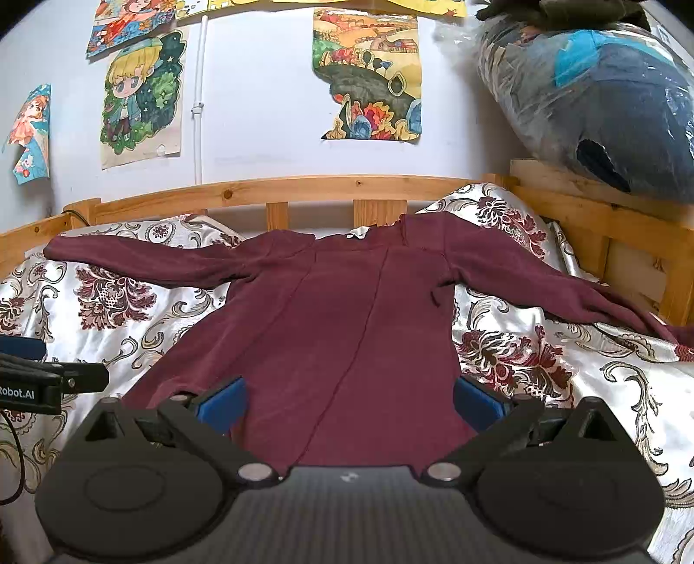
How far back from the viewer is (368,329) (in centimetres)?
40.5

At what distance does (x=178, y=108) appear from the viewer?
591 millimetres

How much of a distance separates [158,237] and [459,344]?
0.575 metres

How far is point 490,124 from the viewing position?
0.673 m

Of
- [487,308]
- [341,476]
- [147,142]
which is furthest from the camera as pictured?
[147,142]

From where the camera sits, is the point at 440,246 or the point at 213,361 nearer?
the point at 213,361

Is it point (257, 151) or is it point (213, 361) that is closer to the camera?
point (213, 361)

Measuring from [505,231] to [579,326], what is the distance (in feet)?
0.663

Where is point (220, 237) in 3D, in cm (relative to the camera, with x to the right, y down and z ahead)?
(-27.5, -13.5, 62.9)

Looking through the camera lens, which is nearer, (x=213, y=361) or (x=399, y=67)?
(x=213, y=361)

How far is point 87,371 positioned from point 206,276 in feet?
1.300

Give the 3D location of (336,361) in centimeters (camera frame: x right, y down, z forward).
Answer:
(-1.7, 6.7, 35.8)

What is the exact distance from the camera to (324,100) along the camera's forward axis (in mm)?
636

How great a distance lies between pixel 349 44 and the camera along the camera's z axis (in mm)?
579

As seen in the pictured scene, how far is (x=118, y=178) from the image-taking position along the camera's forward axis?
24.61 inches

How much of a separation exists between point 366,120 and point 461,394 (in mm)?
711

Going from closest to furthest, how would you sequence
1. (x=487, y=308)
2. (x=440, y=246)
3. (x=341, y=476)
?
(x=341, y=476), (x=487, y=308), (x=440, y=246)

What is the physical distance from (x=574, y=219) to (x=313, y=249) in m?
0.492

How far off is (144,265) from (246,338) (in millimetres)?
280

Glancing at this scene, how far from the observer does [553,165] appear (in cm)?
48.3

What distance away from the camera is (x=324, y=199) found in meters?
0.656

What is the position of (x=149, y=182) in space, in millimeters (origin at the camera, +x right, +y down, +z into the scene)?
(-501, -296, 648)

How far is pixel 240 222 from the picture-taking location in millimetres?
674
